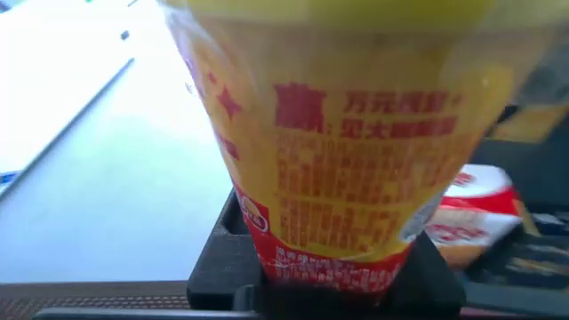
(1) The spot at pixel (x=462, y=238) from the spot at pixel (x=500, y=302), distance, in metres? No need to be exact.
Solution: 0.11 metres
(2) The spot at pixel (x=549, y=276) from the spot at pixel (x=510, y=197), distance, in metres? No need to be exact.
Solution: 0.12 metres
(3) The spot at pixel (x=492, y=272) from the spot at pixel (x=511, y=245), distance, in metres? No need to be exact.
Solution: 0.05 metres
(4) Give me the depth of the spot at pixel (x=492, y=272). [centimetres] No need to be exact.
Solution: 30 centimetres
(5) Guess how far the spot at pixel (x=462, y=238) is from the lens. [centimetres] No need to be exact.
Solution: 25 centimetres
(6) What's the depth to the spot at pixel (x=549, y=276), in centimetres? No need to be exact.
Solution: 28 centimetres
